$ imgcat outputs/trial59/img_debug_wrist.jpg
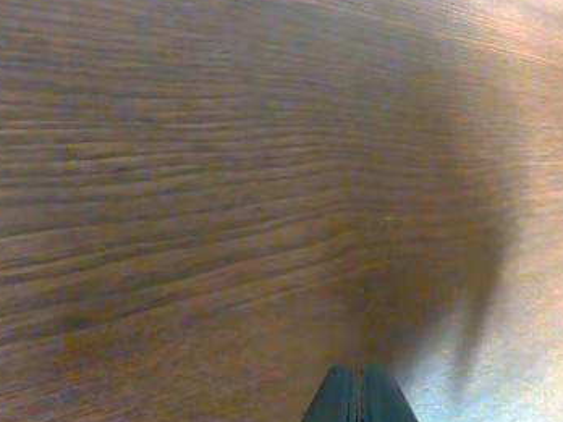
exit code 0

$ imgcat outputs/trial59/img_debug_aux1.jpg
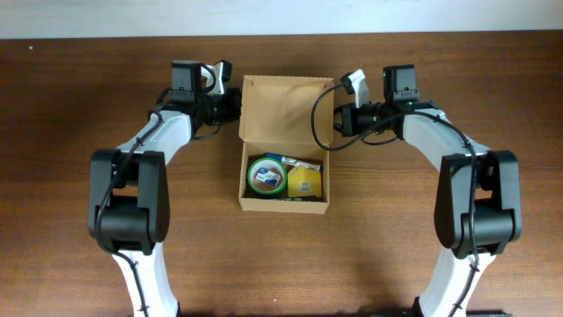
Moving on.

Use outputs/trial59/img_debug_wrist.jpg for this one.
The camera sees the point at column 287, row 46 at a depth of 0.198 m.
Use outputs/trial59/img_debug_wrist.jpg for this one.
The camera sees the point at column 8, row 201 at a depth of 0.137 m.
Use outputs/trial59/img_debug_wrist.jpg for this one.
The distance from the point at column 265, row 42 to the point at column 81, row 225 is 0.092 m.
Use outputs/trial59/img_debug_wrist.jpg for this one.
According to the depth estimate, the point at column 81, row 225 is 0.147 m from the camera.
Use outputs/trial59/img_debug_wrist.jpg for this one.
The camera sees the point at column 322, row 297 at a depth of 0.195 m.
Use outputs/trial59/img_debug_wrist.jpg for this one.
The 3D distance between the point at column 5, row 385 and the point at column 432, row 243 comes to 0.173 m.
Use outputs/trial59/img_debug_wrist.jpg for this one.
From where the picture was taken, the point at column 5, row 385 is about 0.133 m away.
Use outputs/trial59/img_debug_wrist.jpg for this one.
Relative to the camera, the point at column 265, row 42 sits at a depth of 0.192 m.
